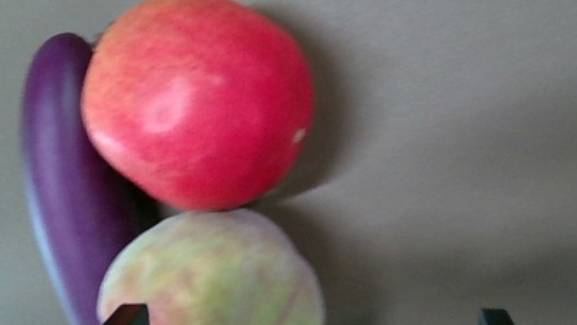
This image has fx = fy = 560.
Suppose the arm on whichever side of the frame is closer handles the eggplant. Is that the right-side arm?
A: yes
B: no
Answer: B
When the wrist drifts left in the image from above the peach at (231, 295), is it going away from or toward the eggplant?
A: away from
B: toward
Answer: B
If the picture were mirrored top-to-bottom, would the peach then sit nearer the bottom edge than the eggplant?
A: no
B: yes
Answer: A
